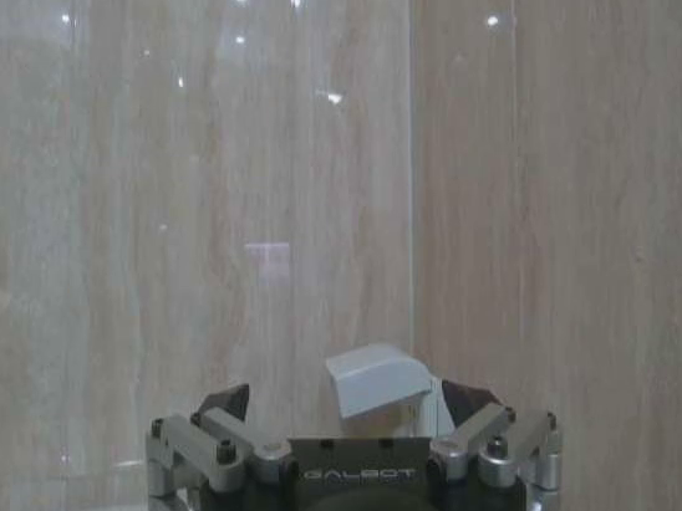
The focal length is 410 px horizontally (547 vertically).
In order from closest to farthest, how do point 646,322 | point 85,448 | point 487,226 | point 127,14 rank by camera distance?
point 646,322
point 487,226
point 85,448
point 127,14

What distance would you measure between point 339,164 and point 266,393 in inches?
10.38

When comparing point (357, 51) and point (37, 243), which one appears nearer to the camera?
point (37, 243)

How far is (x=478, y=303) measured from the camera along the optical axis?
438 millimetres

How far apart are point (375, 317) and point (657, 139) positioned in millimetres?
381

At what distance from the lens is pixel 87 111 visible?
53.0 centimetres

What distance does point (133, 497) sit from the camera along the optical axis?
1.623 feet

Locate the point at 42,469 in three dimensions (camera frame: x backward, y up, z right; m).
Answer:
(-0.478, -0.196, -0.364)

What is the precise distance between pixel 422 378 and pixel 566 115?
24.3 cm

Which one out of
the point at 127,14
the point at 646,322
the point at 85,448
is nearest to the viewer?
the point at 646,322

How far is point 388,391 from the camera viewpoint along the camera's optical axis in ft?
1.461

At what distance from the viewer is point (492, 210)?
42.1 cm

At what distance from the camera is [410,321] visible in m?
0.595

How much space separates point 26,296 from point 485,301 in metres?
0.548

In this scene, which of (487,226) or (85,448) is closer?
(487,226)

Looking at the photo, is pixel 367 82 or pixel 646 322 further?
pixel 367 82

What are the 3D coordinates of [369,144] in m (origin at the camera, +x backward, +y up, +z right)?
(-0.607, 0.122, 0.042)

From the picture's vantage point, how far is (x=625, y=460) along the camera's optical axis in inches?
10.44

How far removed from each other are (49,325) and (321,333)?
0.347 m

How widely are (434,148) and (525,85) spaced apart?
17.6 cm

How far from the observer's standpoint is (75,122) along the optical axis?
1.724ft

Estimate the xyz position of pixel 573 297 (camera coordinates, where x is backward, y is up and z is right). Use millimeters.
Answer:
(-313, -25, 179)

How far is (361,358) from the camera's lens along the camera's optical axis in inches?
18.87
